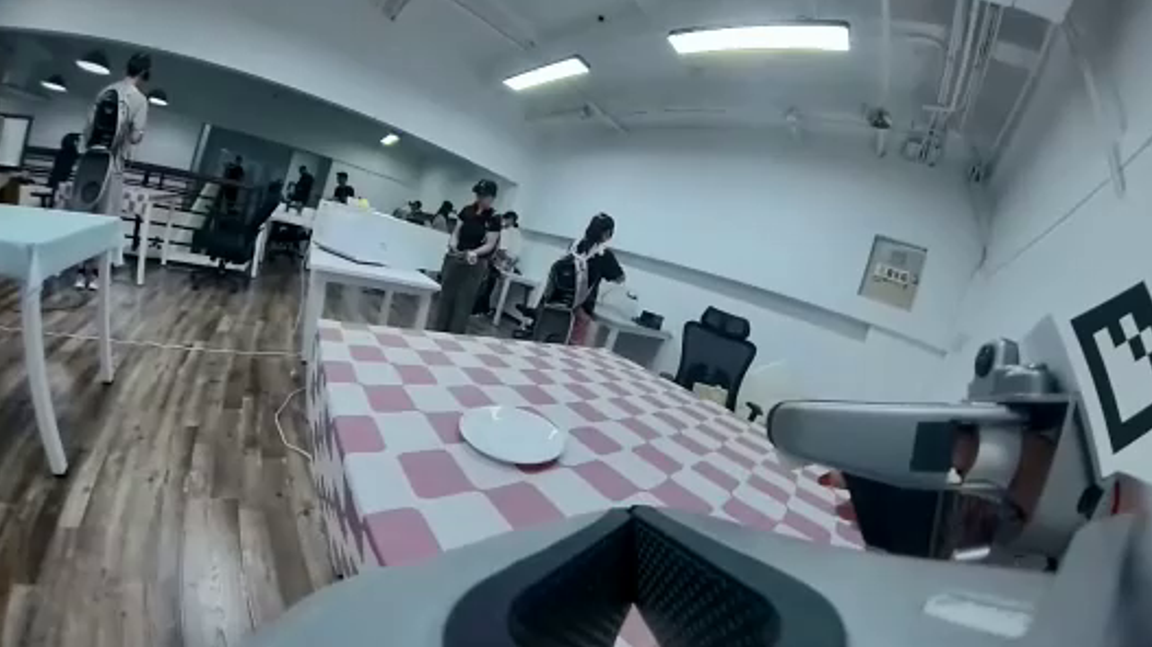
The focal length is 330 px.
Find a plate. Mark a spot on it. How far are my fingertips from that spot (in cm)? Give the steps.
Where the fingertips would meet: pixel (641, 503), depth: about 11.0 cm
Plate: pixel (508, 438), depth: about 44.8 cm
Ahead = object depth - fingertip depth = 44.8 - 11.0 = 33.8 cm
Right of the fingertips: about -16.6 cm
Down from the fingertips: about 7.0 cm
Straight-line distance = sqrt(ahead^2 + right^2 + down^2) = sqrt(33.8^2 + (-16.6)^2 + 7.0^2) = 38.3 cm
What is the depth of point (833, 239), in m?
2.528
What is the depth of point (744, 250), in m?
2.991
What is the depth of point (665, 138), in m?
3.520
